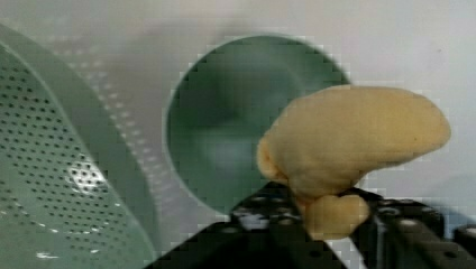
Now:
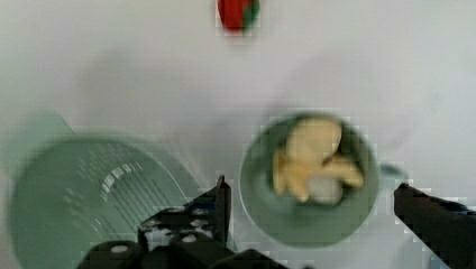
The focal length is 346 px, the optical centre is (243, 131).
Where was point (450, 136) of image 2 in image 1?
out of view
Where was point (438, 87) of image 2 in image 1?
out of view
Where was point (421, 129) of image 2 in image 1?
out of view
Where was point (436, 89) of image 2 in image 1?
out of view
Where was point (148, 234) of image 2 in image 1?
on the gripper
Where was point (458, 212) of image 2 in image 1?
on the gripper
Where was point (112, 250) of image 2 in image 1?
on the gripper
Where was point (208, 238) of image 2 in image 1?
on the gripper
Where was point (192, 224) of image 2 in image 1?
on the gripper
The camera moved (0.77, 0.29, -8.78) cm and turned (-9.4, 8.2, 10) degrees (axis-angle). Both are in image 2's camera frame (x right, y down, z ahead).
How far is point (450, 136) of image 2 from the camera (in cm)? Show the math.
Same point in image 1: out of view, so can't triangulate
Estimated depth ≈ 37.5 cm
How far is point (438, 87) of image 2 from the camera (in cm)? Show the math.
Same point in image 1: out of view, so can't triangulate
Estimated depth ≈ 37.9 cm
